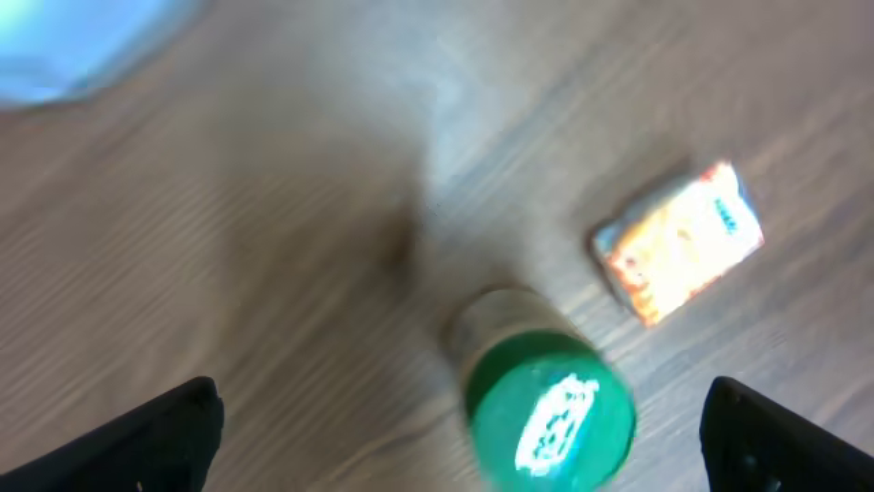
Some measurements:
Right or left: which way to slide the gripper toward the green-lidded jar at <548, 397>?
Right

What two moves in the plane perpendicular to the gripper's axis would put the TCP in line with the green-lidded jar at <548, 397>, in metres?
0.041m right, 0.048m down

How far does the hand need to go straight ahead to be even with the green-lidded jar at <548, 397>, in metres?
~0.051m

